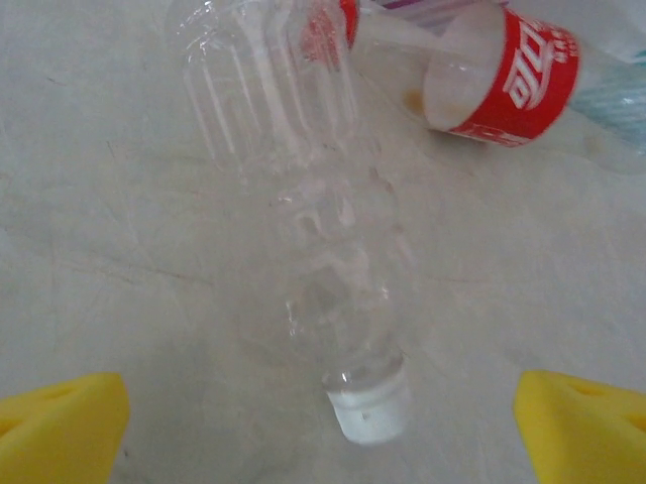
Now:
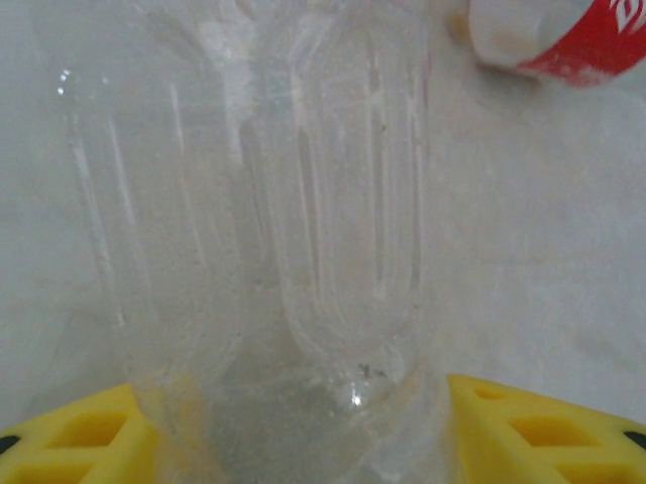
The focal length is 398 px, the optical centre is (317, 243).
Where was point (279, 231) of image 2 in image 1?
[257, 236]
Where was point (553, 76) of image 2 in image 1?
[482, 138]
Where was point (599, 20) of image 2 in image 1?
[498, 100]
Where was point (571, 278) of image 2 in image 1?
[502, 297]
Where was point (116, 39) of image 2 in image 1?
[162, 106]
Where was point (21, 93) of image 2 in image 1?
[102, 137]
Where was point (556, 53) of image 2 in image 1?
[473, 123]
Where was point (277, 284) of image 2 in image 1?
[252, 272]
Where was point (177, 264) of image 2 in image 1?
[184, 250]
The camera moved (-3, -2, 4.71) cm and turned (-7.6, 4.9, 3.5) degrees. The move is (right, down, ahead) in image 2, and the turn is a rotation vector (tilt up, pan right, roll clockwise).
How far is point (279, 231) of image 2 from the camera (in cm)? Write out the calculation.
In image 1: (257, 236)
Lens distortion: small
Without the rotation = (257, 236) rotated by (7.6, -4.9, -3.5) degrees = (219, 187)
Disparity in x = 219 - 279 = -60 px
Pixels from centre = 219 - 317 = -98 px
Depth = (focal length * move right - pixels from centre * move ahead) / disparity = (398 * (-3) - (-98) * 4.71) / (-60) = (-1194 - (-461.58)) / (-60) = -732.42 / (-60) = 12.2 cm
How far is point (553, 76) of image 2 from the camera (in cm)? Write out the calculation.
In image 1: (482, 138)
Lens distortion: small
Without the rotation = (482, 138) rotated by (7.6, -4.9, -3.5) degrees = (442, 74)
Disparity in x = 442 - 553 = -111 px
Pixels from centre = 442 - 317 = 125 px
Depth = (focal length * move right - pixels from centre * move ahead) / disparity = (398 * (-3) - 125 * 4.71) / (-111) = (-1194 - 588.75) / (-111) = -1782.75 / (-111) = 16.1 cm
